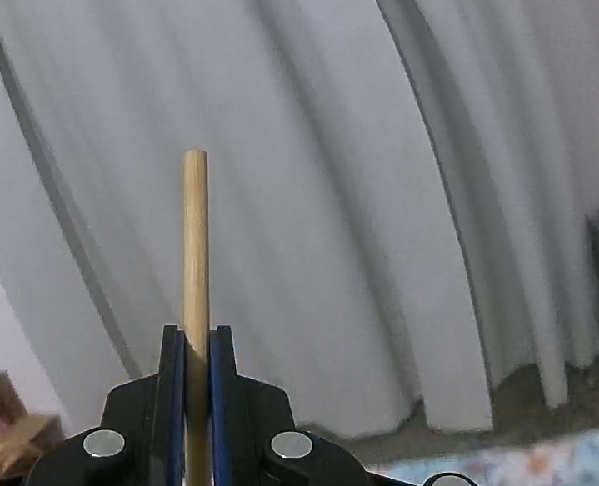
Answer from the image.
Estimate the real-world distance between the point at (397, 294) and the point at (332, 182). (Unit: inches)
11.1 inches
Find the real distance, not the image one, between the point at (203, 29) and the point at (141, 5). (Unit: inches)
6.5 inches
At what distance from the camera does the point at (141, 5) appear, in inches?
41.2 inches
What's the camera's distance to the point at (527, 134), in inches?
37.9 inches
